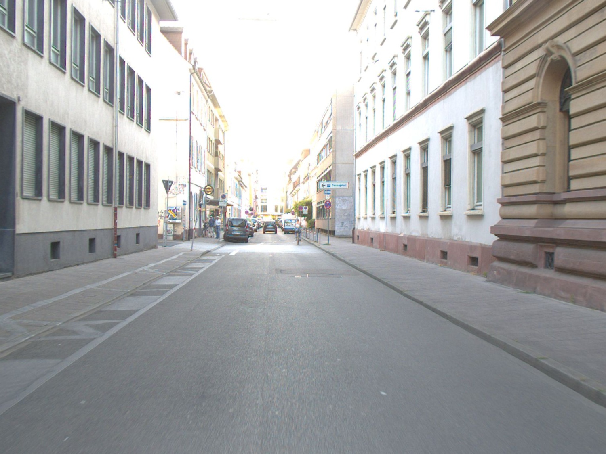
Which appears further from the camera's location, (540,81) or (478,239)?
(478,239)

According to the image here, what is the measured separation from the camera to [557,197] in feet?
44.2

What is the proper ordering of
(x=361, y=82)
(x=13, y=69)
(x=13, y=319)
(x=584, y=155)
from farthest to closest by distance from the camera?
(x=361, y=82) → (x=13, y=69) → (x=584, y=155) → (x=13, y=319)

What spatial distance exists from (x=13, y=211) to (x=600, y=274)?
479 inches

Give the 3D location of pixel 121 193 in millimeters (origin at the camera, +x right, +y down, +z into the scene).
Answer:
(-7165, -1282, 25676)

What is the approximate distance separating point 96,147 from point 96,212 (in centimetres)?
211

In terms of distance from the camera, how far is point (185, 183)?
148ft

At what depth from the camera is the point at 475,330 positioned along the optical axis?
385 inches

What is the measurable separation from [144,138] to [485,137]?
17098 mm

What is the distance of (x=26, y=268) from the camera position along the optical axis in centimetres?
1552

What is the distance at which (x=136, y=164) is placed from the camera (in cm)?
2773

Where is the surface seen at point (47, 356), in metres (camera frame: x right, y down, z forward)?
(-3.00, 1.45, 7.66)

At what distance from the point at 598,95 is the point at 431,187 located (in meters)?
12.3

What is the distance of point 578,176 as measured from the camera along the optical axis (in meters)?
12.0

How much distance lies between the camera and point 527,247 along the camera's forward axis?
13881 mm

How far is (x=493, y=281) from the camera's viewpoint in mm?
15581

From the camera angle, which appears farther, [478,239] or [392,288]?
[478,239]

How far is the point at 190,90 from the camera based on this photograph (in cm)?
4541

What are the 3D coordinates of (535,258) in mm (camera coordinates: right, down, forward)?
(4722, 600, 13314)

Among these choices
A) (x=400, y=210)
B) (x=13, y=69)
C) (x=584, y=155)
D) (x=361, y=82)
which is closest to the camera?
(x=584, y=155)

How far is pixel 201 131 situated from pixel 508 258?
137 ft

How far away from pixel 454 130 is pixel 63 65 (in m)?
11.8

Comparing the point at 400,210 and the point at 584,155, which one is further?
the point at 400,210
